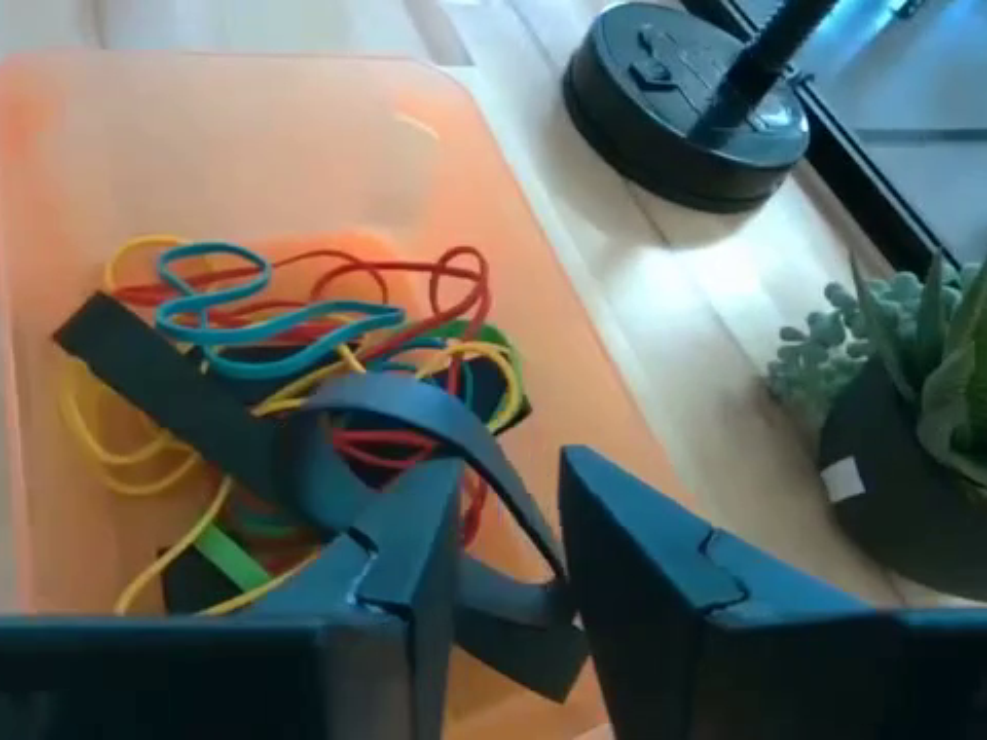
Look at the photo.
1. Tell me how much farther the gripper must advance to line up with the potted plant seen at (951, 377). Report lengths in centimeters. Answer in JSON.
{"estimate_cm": 7.6}
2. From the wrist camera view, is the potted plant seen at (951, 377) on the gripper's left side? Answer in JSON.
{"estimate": false}
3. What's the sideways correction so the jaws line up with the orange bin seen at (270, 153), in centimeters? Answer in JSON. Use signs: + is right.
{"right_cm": -7.1}
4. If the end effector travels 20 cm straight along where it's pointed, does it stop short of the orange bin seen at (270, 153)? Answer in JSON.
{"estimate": false}
